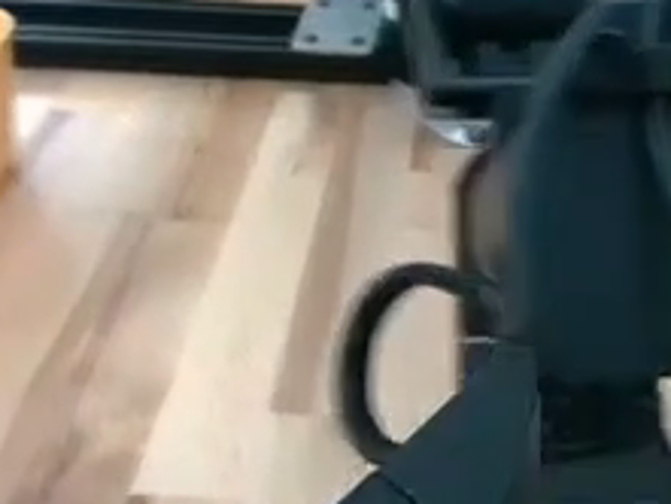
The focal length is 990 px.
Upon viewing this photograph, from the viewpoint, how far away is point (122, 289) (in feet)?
1.609

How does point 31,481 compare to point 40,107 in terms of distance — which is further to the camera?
point 40,107

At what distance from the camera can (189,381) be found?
1.447 ft

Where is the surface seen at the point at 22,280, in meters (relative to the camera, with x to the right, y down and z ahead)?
(-0.144, 0.013, 0.500)

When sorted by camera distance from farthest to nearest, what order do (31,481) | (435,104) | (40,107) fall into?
1. (40,107)
2. (31,481)
3. (435,104)

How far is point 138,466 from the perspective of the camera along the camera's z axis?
0.407m

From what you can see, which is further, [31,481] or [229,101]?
[229,101]

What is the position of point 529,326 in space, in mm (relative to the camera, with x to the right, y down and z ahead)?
(40, 15, 196)

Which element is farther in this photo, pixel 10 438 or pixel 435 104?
pixel 10 438

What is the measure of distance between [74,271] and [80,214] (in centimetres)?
4.8

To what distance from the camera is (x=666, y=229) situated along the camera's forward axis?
19.7 centimetres

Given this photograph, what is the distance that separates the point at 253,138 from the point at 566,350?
0.416 m

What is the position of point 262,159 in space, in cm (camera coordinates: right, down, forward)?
(-3.8, -5.3, 57.3)

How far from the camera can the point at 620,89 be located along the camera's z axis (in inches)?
7.92

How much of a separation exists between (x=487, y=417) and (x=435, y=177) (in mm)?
473

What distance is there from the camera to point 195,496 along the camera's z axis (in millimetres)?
393

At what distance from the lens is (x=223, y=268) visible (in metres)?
0.499

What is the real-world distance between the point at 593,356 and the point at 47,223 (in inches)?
15.50

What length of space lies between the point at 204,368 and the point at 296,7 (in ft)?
1.066

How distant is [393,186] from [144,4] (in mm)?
252

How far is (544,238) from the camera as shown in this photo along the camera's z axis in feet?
0.645

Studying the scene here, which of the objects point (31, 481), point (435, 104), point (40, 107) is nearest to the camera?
point (435, 104)

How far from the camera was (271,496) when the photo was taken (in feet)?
1.283
